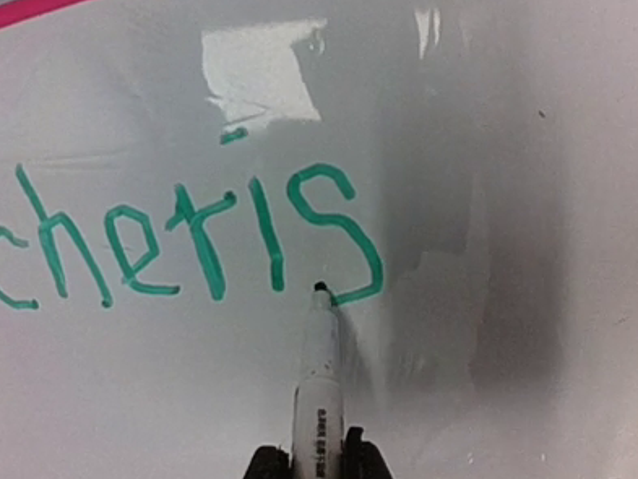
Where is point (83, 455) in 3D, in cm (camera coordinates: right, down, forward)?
(-8.3, 7.8, 17.8)

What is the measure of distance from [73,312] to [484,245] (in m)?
0.116

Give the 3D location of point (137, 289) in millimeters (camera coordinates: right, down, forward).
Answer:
(-50, 14, 148)

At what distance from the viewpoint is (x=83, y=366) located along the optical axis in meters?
0.161

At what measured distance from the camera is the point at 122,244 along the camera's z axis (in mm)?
143

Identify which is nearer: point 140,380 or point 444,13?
point 444,13

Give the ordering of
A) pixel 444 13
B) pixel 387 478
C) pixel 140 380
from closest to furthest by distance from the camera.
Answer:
pixel 387 478, pixel 444 13, pixel 140 380

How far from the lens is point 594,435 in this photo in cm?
15.3

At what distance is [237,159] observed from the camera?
13.0 centimetres

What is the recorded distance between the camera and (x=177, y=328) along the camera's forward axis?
15.2 centimetres

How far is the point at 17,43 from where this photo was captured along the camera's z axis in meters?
0.122

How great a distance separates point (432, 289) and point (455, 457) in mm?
60

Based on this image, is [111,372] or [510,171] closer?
[510,171]

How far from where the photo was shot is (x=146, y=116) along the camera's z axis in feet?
0.420

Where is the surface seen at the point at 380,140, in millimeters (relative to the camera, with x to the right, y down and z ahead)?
(14, -22, 125)

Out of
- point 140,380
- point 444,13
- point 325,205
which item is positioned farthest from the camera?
point 140,380

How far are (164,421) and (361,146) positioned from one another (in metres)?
0.106

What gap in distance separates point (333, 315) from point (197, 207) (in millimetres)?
43

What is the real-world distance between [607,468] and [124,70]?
0.610 feet

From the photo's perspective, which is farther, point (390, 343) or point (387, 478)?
point (390, 343)

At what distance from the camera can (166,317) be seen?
5.92 inches

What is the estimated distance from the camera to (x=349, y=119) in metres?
0.124

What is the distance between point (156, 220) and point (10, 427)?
0.112 metres
